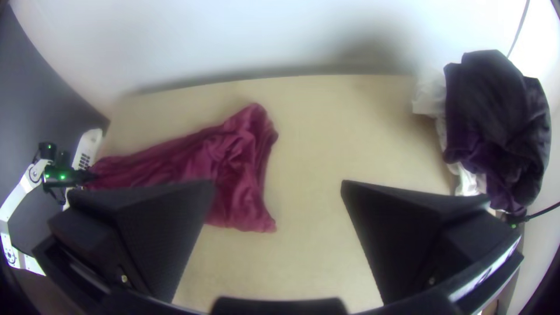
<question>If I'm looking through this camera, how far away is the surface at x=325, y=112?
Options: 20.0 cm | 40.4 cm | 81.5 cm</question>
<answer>40.4 cm</answer>
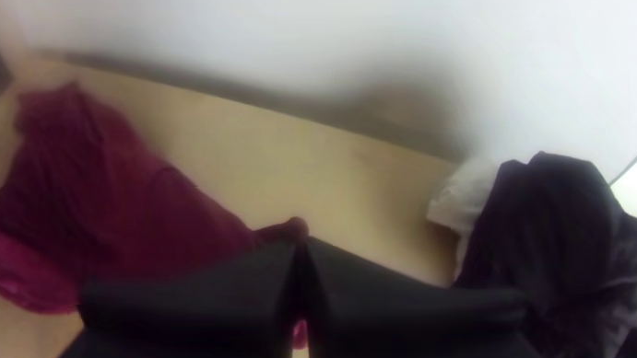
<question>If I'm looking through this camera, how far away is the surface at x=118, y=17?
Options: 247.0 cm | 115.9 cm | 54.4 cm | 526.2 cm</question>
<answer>54.4 cm</answer>
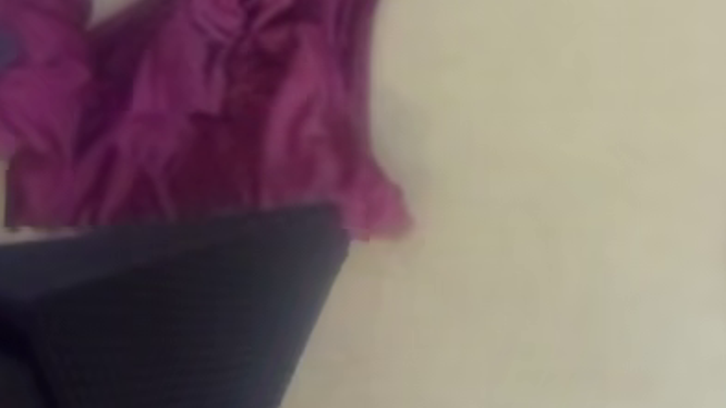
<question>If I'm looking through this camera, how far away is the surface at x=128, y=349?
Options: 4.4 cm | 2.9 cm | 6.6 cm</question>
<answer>6.6 cm</answer>
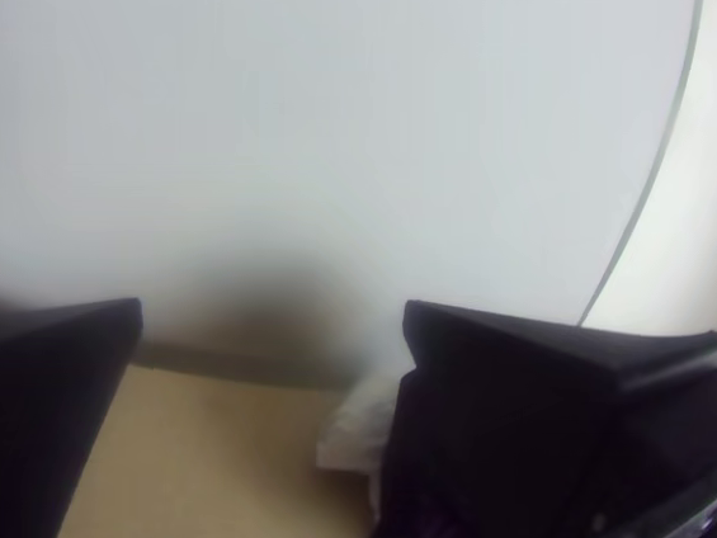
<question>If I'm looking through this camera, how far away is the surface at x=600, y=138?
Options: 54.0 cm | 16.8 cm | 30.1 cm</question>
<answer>54.0 cm</answer>
